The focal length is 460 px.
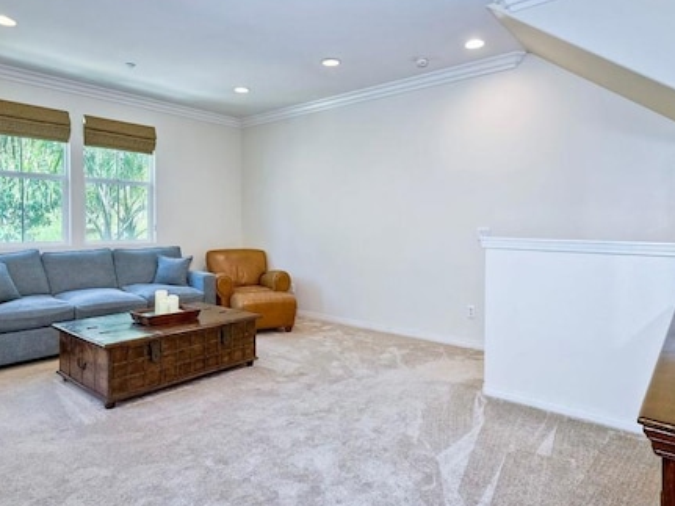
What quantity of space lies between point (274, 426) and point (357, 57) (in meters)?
3.12

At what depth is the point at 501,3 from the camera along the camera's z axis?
3.03 m

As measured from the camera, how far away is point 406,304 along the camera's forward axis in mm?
4932

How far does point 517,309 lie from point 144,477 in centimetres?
240

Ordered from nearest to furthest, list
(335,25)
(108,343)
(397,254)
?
(108,343)
(335,25)
(397,254)

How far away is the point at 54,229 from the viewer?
4744 millimetres

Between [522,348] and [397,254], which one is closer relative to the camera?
[522,348]

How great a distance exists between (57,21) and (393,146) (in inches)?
126

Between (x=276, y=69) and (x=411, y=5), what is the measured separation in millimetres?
1672

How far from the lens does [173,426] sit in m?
2.66

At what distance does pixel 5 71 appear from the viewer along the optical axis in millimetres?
4219

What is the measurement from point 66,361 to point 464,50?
13.3 ft

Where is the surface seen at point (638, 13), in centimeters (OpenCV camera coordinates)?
(172, -138, 268)

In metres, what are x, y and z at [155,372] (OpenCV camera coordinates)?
(-1.24, 0.81, 3.14)

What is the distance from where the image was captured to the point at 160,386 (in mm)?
3172

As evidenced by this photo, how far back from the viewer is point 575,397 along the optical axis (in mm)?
2927

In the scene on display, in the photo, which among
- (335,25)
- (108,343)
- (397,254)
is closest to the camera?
(108,343)

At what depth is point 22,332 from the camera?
3.68m

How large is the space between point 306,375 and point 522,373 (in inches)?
60.6

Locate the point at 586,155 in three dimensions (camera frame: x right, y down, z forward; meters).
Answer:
(2.00, -0.79, 3.78)

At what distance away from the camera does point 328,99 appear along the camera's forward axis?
5.39 m

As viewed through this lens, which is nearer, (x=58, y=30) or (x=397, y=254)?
(x=58, y=30)

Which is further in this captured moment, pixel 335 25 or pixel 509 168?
pixel 509 168
